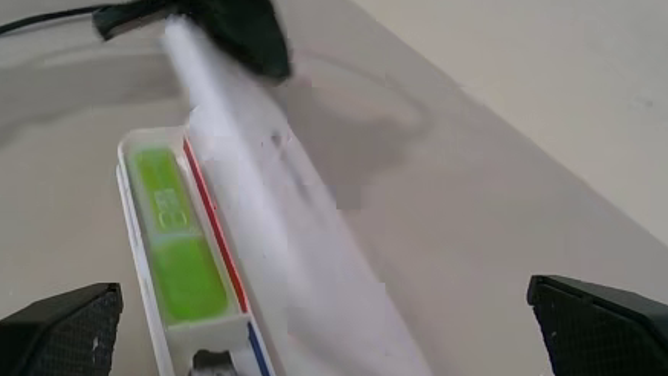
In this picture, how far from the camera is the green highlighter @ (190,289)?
0.260 m
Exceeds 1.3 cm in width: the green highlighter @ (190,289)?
yes
